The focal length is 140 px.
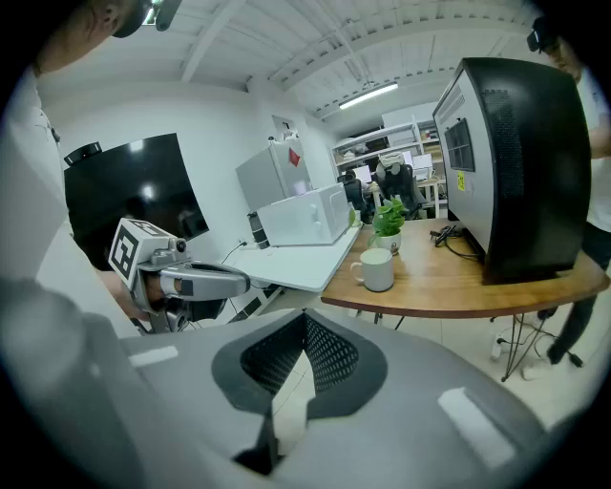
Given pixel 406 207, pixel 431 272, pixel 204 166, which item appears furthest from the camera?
pixel 406 207

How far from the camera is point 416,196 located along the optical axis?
5.186 feet

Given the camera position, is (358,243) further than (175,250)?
Yes

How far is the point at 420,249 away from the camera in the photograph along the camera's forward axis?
445 millimetres

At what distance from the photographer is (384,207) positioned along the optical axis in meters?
0.440

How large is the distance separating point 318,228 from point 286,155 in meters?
0.956

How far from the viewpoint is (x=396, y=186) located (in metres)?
1.628

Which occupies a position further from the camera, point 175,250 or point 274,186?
point 274,186

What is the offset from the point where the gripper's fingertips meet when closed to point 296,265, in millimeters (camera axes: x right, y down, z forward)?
(-35, 46, 495)

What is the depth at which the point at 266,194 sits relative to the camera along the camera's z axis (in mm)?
1290

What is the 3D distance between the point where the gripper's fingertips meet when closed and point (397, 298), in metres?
0.322

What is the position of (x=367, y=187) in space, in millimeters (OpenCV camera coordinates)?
(1155, -1025, 2534)

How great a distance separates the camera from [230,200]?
1310mm

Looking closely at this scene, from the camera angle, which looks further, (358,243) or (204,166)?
(204,166)

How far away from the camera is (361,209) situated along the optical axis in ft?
8.111

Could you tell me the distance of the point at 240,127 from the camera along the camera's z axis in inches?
52.44

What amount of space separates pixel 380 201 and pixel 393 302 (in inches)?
90.40

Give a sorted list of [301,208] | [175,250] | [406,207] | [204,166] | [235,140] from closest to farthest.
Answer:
[175,250], [301,208], [204,166], [235,140], [406,207]

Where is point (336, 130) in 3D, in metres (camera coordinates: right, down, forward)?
(0.835, -3.074, 3.372)

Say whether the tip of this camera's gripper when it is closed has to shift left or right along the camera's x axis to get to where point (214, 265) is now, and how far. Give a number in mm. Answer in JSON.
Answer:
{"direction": "left", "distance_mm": 129}

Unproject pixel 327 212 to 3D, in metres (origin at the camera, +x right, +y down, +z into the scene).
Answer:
(0.095, -0.127, 0.619)

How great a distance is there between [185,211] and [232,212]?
60.5 centimetres

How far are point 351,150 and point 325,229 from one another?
3.648 metres

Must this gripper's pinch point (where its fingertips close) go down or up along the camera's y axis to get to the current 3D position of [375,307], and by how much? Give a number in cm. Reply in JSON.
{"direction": "down", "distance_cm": 10.9}

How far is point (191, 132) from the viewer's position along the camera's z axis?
93.0 centimetres

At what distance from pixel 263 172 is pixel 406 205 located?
1798 mm

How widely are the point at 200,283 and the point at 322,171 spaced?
296.4cm
